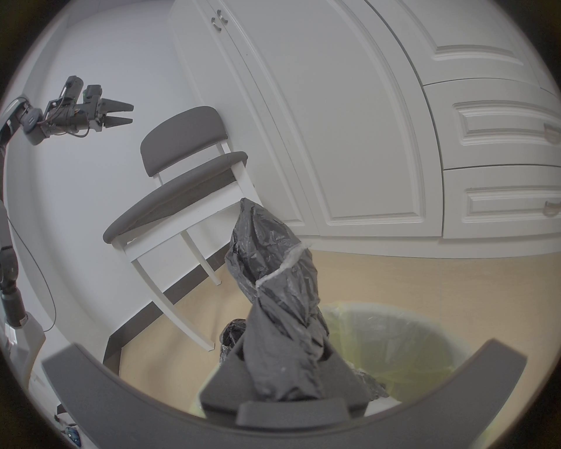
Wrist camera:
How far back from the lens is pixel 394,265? 39.1cm
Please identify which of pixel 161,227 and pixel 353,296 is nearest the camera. pixel 161,227
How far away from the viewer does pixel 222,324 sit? 45.6cm
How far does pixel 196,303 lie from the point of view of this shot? 62.4cm
